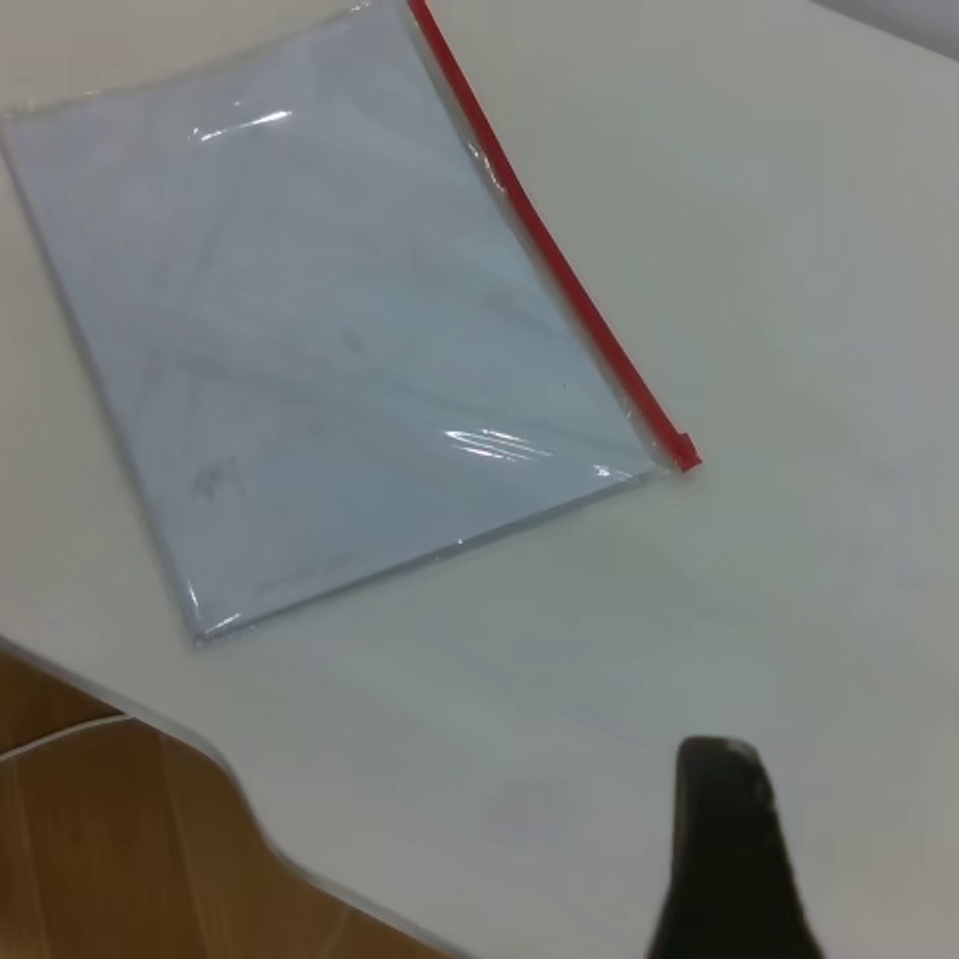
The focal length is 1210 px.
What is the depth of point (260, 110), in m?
0.637
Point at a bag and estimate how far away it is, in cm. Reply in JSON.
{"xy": [318, 340], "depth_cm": 56.6}
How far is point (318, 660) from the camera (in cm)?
48.5
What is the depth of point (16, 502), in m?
0.507
